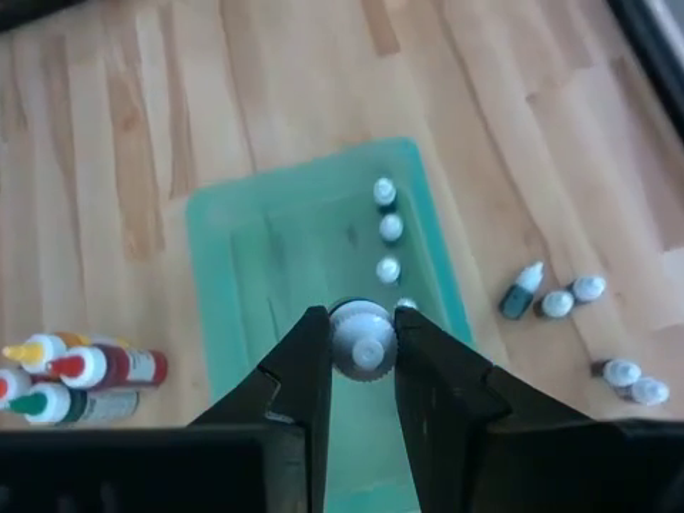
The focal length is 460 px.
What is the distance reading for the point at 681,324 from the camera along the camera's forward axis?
0.348 meters

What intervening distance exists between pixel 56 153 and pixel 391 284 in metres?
0.382

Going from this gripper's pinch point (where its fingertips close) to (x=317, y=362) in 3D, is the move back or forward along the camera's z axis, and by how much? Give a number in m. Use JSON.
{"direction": "back", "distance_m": 0.033}

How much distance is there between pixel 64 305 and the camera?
431 millimetres

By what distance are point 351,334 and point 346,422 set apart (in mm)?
295

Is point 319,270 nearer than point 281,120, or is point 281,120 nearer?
point 319,270

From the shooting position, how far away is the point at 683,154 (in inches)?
14.93

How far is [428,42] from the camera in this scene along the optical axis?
1.453 feet

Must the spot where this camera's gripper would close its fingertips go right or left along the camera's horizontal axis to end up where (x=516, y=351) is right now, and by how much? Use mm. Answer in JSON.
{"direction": "right", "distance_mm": 127}

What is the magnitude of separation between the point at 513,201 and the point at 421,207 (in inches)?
3.02

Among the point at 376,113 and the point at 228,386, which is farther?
the point at 376,113

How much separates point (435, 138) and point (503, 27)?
129 mm

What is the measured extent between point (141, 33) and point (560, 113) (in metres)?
0.442

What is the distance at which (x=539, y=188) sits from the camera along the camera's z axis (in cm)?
39.1

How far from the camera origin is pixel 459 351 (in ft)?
0.272

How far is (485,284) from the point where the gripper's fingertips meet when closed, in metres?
0.289

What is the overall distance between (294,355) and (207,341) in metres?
0.346

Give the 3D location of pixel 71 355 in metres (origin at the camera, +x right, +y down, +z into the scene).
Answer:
(-0.186, 0.068, 0.311)

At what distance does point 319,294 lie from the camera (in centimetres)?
39.7

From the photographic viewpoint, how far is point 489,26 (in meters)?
0.437

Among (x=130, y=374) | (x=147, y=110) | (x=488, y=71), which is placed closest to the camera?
(x=130, y=374)

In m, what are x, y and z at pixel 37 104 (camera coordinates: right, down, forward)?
(-0.341, -0.170, 0.501)

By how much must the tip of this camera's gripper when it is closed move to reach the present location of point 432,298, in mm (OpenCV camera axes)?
(67, 16, 271)

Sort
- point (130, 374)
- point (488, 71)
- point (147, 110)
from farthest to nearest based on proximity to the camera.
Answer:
point (147, 110)
point (488, 71)
point (130, 374)

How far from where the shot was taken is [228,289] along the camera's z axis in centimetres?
41.0

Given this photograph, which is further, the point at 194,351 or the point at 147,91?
the point at 147,91

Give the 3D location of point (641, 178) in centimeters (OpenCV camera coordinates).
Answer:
(24.1, -6.3, 37.9)
